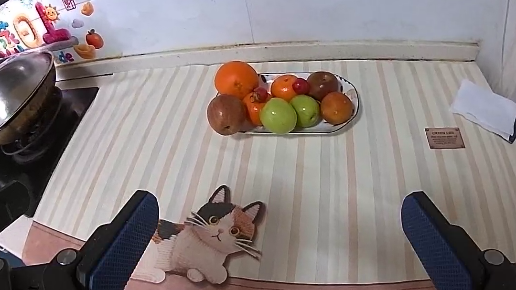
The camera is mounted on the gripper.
Question: From this vantage point, how far off is the white cloth at (478, 104)? Answer in inches. No need to be exact.
Answer: 20

Question: From this vantage point, how far off is the green apple at (276, 115)? Answer in inches. No need to be exact.
Answer: 19

Question: From this vantage point, how far off is the small brown label at (438, 137)? Answer in inches. No need to be exact.
Answer: 19

